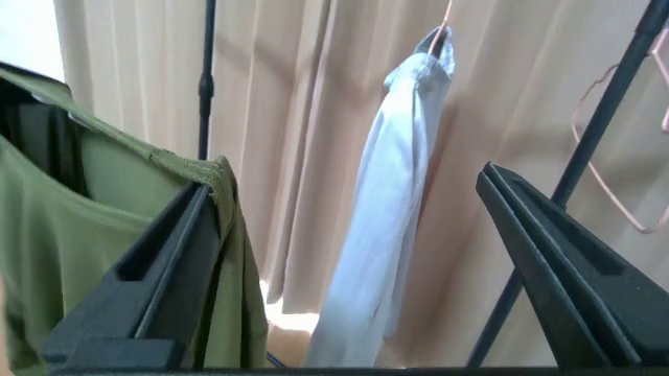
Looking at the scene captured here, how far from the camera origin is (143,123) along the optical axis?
1.326 meters

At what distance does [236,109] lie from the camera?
107.0 centimetres

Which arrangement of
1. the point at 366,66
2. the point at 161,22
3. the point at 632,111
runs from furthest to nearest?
the point at 161,22, the point at 366,66, the point at 632,111

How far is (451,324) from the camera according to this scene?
3.157ft

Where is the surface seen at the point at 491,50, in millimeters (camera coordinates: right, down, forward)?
(335, -297, 714)

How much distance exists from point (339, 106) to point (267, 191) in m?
0.399

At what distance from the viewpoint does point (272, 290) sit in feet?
4.089

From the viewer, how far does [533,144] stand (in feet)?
2.412

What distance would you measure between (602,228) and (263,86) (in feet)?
3.028

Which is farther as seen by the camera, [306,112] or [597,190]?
[306,112]

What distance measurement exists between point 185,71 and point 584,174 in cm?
116.7

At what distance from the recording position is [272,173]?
1.111 meters

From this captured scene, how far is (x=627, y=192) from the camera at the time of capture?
0.679 m

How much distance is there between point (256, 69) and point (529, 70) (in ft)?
2.333

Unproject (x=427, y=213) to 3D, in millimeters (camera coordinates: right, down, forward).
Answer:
(244, 61, 891)

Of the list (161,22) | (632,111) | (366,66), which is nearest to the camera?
(632,111)

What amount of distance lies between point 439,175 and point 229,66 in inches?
27.55

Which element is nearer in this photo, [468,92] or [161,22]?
[468,92]

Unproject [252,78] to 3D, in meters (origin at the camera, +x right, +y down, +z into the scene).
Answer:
(-0.244, -0.335, 1.016)

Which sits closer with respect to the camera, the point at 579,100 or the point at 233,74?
the point at 579,100

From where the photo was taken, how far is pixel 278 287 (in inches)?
48.93

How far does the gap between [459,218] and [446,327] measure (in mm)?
340

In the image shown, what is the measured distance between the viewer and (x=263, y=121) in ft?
3.472
